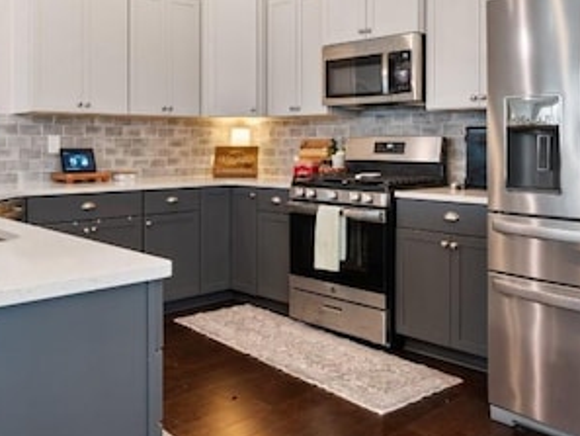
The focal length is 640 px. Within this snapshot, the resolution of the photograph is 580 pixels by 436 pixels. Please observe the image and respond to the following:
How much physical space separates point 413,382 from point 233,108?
2.45 m

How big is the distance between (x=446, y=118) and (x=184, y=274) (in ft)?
6.51

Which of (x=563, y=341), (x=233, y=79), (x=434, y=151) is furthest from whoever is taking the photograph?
(x=233, y=79)

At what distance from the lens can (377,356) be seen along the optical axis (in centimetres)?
356

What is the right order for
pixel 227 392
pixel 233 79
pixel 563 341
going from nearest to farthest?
1. pixel 563 341
2. pixel 227 392
3. pixel 233 79

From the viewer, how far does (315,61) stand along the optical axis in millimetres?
4425

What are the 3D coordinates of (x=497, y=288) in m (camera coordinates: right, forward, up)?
(0.85, 2.74, -0.28)

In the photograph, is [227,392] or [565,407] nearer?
[565,407]

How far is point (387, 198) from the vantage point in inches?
141

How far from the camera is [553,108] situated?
247cm

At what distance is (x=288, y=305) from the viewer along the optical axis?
433cm

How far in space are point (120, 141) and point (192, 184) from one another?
2.60 ft

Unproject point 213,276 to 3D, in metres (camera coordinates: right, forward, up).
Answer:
(-0.53, 4.48, -0.39)

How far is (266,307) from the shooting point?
446cm

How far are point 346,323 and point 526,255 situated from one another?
1432 millimetres

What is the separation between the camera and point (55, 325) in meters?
1.23

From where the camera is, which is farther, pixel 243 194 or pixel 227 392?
pixel 243 194

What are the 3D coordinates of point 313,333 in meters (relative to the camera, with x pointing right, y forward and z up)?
(0.13, 3.92, -0.67)

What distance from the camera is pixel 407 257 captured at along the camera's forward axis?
3567 millimetres

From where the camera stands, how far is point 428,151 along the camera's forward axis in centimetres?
405

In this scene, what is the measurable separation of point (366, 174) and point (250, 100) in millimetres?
1225

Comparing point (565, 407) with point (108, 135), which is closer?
point (565, 407)

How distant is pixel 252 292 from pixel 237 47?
5.93ft
